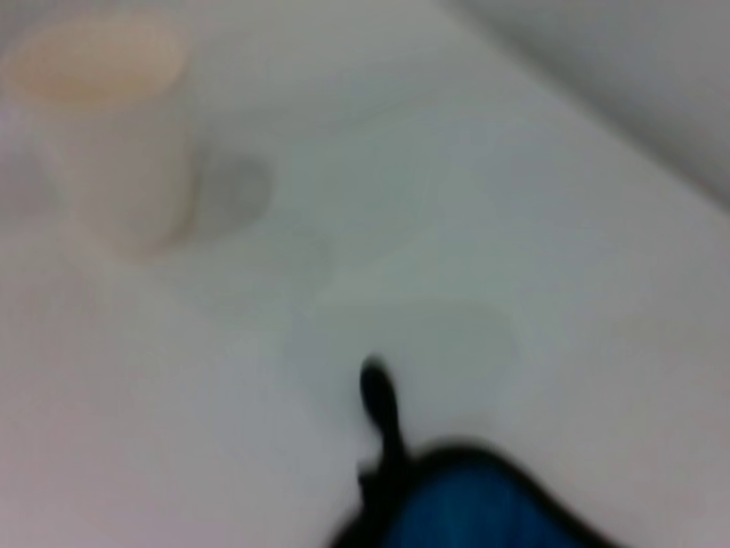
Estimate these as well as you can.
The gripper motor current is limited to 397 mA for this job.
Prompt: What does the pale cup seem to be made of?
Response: Paper or plastic

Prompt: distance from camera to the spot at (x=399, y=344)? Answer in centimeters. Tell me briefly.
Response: Its depth is about 28.0cm.

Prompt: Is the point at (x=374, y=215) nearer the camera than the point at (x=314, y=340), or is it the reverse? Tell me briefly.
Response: The point at (x=314, y=340), it seems.

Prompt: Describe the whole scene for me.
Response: A blurry view shows a pale cup standing on a whitish surface at the upper left. At the bottom edge is part of a blue object with a black border and a small black tab sticking up. A darker line runs diagonally across the upper right, with a grey area beyond it.

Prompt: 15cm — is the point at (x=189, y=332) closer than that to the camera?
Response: no

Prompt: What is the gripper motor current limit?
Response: The gripper motor current limit is 397 mA.

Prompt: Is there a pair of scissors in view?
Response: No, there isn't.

